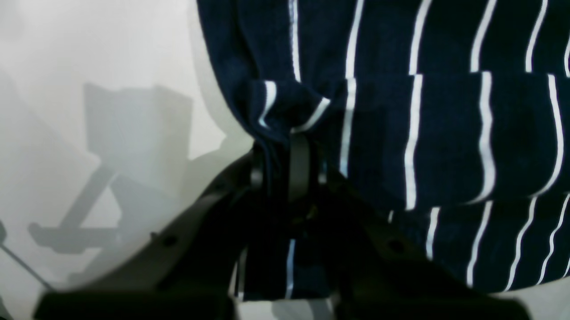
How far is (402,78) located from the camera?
0.415 ft

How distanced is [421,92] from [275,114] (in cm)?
7.9

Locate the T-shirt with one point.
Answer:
[445, 134]

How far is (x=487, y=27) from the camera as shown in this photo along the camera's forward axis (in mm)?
125

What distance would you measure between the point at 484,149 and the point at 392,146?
0.191 ft

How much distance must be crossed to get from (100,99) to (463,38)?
0.183m

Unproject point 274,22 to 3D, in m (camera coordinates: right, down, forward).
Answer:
(-0.007, -0.060, 0.104)

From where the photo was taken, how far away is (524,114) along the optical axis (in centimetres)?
13.8

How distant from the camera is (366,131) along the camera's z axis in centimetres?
12.7

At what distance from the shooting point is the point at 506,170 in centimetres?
14.2

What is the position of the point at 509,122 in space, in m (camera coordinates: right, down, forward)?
(0.127, -0.023, 0.139)

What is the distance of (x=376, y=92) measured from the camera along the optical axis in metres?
0.125

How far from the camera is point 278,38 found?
10.5 centimetres

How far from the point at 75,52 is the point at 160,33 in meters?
0.038

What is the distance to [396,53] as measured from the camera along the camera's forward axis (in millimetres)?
125
